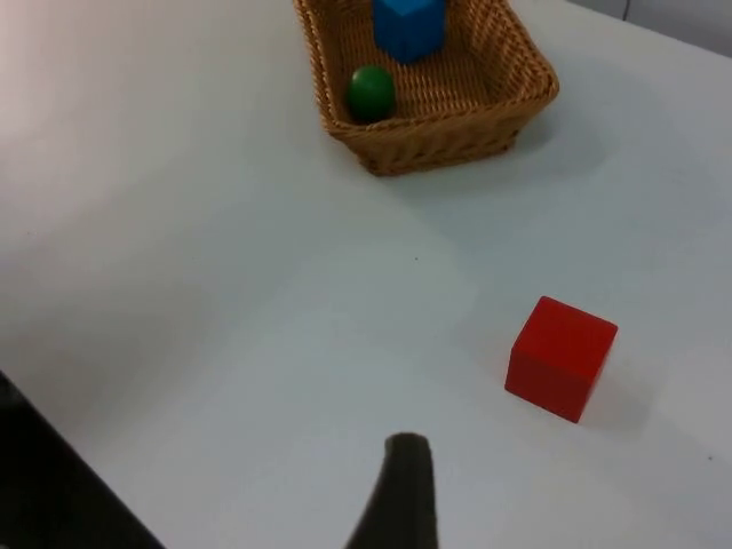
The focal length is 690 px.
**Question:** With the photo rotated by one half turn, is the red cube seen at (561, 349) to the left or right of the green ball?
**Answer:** left

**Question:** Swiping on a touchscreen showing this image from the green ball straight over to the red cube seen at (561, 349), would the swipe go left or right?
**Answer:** right

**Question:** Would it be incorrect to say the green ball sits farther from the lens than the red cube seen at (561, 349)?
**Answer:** no

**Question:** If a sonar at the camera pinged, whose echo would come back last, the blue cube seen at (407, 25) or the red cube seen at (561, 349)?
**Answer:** the blue cube

